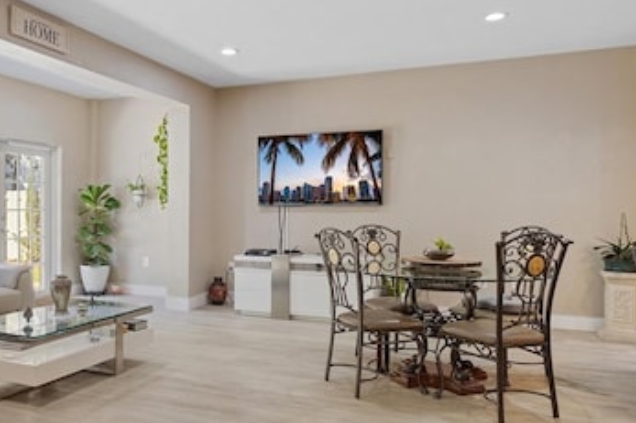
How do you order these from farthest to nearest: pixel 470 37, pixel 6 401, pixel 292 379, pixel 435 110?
pixel 435 110, pixel 470 37, pixel 292 379, pixel 6 401

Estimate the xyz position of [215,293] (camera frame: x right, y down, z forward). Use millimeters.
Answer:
(-1247, 980, 6499)

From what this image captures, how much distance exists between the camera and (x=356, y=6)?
4176 millimetres

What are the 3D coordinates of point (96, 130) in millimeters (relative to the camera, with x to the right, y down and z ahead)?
(-3084, -1123, 7241)

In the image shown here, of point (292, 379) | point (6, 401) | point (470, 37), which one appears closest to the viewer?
point (6, 401)

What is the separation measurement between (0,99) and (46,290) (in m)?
2.40

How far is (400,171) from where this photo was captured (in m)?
6.19

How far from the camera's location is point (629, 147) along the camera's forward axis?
18.7 ft

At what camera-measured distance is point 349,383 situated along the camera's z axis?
12.5 feet

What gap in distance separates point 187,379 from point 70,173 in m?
4.29

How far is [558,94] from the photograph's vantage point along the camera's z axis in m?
5.83

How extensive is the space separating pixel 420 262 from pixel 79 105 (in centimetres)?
522

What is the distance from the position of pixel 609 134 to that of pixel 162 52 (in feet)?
14.0

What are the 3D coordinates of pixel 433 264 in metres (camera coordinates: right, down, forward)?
(0.74, 0.35, 3.90)

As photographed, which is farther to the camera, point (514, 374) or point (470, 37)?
point (470, 37)

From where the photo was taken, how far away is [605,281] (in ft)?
18.0

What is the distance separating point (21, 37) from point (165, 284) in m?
4.07

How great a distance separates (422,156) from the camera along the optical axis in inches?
242

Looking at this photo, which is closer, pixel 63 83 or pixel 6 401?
pixel 6 401

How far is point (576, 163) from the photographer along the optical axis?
228 inches

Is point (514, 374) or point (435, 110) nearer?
point (514, 374)

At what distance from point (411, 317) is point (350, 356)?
95 centimetres

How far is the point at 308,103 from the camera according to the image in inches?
254
